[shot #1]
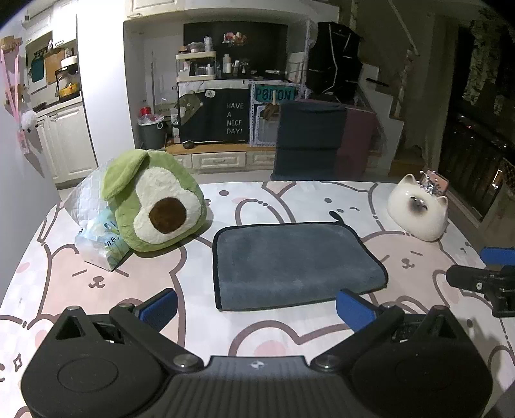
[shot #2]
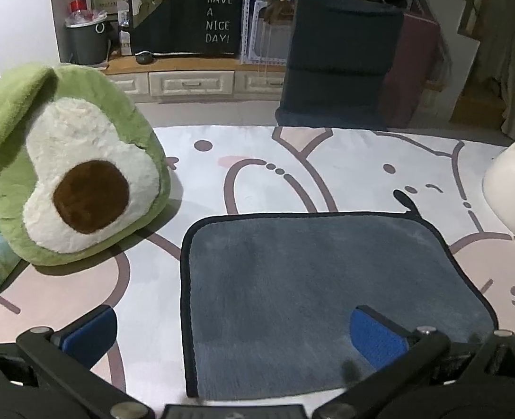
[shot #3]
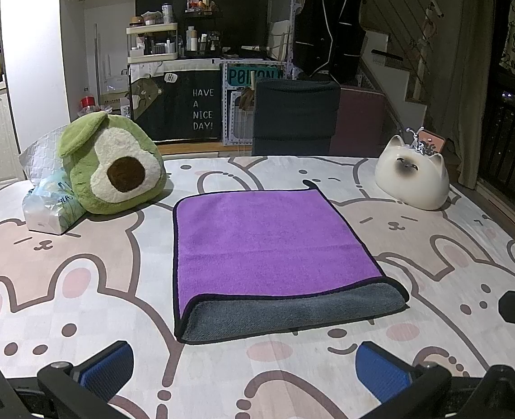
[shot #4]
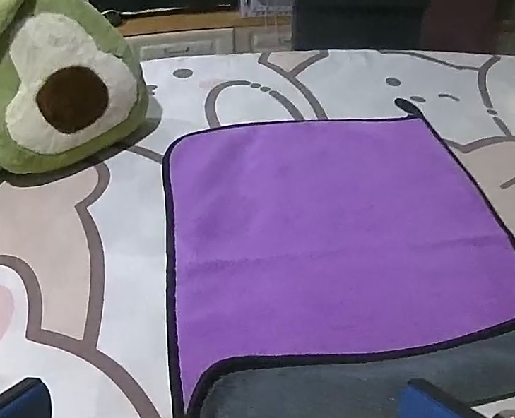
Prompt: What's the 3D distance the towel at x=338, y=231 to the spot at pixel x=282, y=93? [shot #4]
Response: Straight line: 0.237 meters.

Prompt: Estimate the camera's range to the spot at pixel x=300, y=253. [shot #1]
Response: It's 0.437 meters away.

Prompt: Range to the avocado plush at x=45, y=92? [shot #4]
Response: Depth: 0.444 meters.

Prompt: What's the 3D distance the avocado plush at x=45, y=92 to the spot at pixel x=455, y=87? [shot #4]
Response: About 0.487 meters apart.

